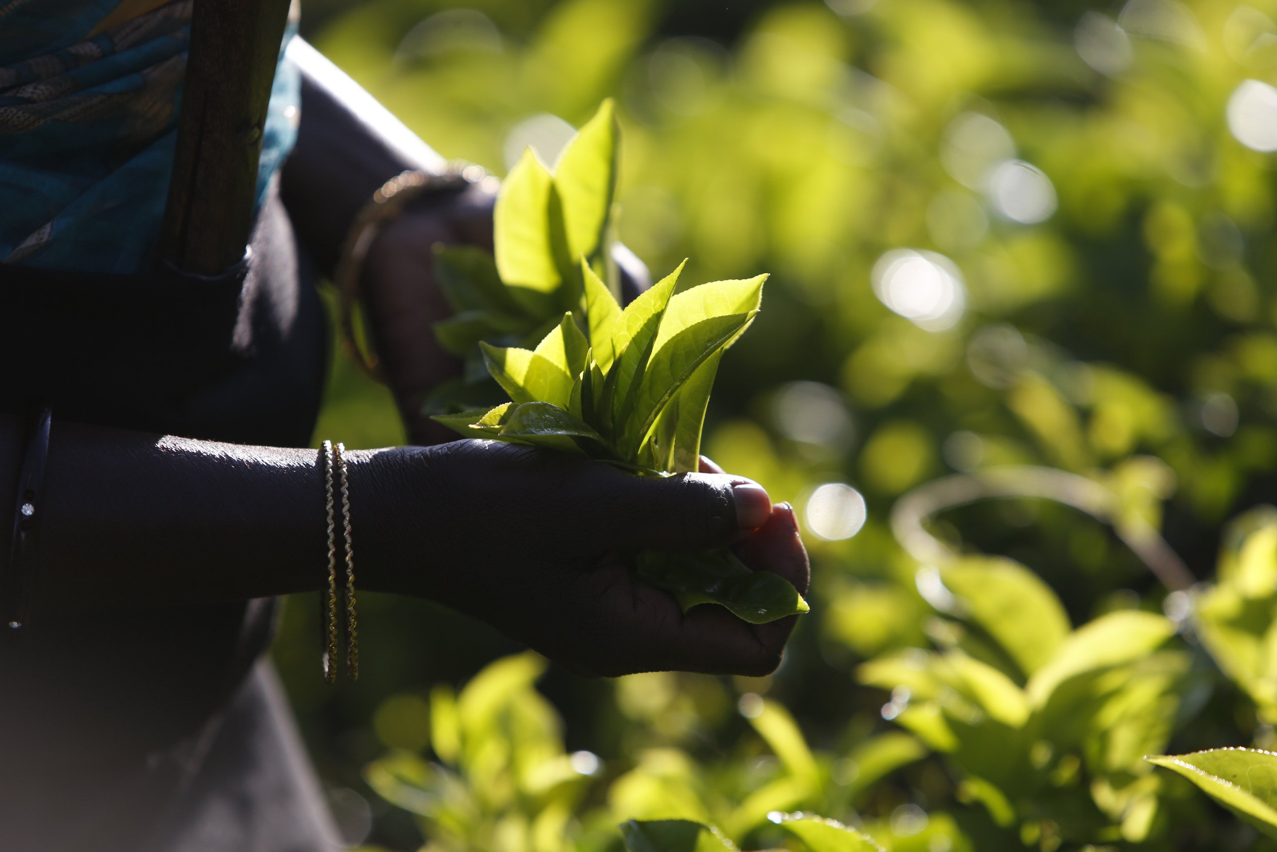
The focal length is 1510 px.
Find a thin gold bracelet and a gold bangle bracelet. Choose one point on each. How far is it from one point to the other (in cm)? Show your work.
Thin gold bracelet: pixel (332, 571), depth: about 38.1 cm
Gold bangle bracelet: pixel (332, 592), depth: about 38.9 cm
Difference across the image: about 0.6 cm
Depth difference = 38.9 - 38.1 = 0.8 cm
Distance = sqrt(difference across the image^2 + depth difference^2) = sqrt(0.6^2 + 0.8^2) = 1.0 cm
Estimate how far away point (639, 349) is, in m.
0.382
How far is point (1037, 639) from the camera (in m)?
0.524
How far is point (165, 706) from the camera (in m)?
0.472
